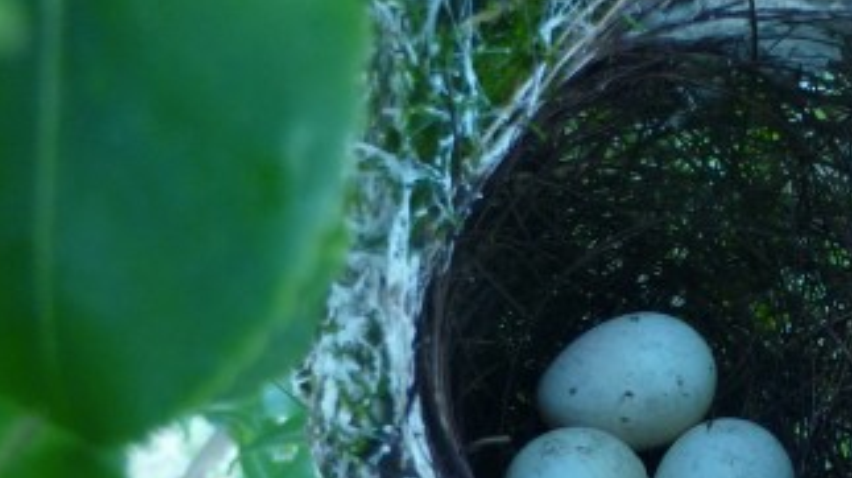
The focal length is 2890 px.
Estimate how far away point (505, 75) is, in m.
0.260
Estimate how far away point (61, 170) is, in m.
0.129
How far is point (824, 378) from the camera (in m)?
0.337
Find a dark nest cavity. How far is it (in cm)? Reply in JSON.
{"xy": [774, 265], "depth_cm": 33.7}
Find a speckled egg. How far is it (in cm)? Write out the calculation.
Location: (631, 378)
Opposite edges: (539, 394), (710, 368)
Size in the image = sqrt((710 - 539)**2 + (394 - 368)**2) = 173 px
True size ~ 2.0 cm
Depth = focal length * true size / size in the image = 2890 * 2.0 / 173 = 33.4 cm
